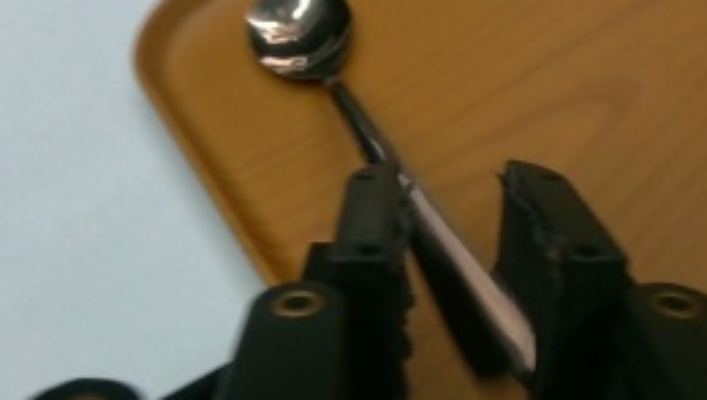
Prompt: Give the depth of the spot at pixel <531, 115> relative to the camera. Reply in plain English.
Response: Looks like 6.7 in.

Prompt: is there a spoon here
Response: Yes

